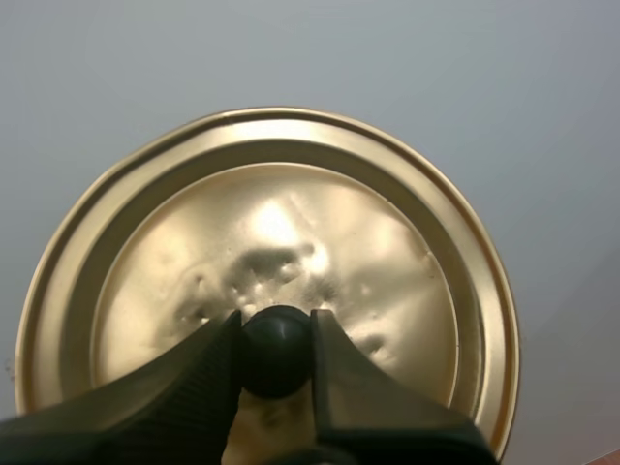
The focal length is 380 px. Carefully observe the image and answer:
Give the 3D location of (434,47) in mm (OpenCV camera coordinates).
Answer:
(87, -135, 276)

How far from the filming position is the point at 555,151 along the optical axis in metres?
0.32

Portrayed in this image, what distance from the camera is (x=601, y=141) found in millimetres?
327

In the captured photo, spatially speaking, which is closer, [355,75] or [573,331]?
[355,75]

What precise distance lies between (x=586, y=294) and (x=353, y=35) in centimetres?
36.1

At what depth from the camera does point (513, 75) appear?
28.7 cm

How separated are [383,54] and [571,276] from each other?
0.30 m

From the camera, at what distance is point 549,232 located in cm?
35.4

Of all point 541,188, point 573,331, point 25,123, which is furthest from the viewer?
point 573,331

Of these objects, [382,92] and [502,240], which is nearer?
[382,92]

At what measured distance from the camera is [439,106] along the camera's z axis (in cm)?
28.4

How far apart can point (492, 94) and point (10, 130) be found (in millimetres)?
346

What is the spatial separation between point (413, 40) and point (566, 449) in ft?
1.87

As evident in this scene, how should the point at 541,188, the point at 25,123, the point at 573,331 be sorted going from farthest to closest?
the point at 573,331 → the point at 541,188 → the point at 25,123

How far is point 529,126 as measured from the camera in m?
0.30

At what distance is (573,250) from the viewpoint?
1.214 ft

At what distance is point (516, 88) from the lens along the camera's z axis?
0.953 ft

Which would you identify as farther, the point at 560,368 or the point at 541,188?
the point at 560,368

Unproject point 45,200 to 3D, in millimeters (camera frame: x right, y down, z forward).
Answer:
(-188, -21, 258)

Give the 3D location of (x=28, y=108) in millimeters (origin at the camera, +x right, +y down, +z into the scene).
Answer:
(-194, -82, 250)

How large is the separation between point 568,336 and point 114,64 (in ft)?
1.68

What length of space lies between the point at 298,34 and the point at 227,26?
50mm

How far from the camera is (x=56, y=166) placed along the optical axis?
25.5 centimetres
